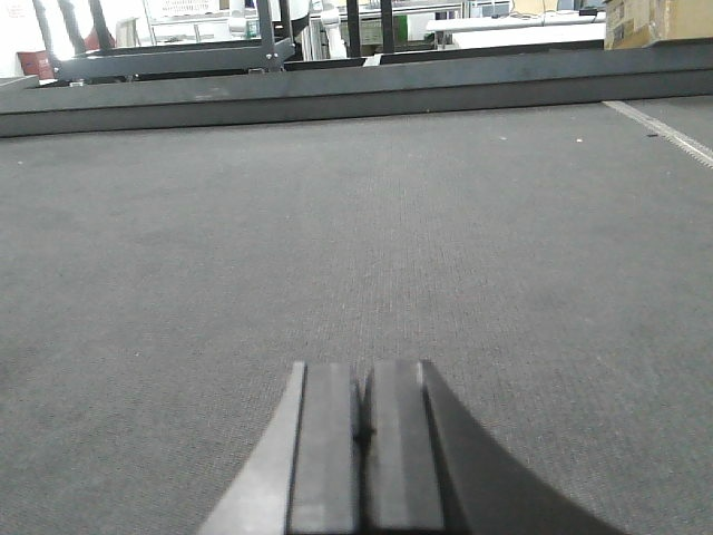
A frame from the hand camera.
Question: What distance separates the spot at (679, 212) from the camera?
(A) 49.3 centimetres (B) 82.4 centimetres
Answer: A

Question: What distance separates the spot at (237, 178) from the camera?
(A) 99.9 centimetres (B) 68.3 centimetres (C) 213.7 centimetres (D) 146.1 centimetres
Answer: B

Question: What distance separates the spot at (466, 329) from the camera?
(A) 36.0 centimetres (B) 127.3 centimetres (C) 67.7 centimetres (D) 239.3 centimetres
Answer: A

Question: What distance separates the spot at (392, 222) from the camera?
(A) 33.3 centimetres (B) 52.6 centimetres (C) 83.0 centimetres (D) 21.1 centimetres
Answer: B

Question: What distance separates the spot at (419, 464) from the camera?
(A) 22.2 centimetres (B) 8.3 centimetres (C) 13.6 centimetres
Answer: B

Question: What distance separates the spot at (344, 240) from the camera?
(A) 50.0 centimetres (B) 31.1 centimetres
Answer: A

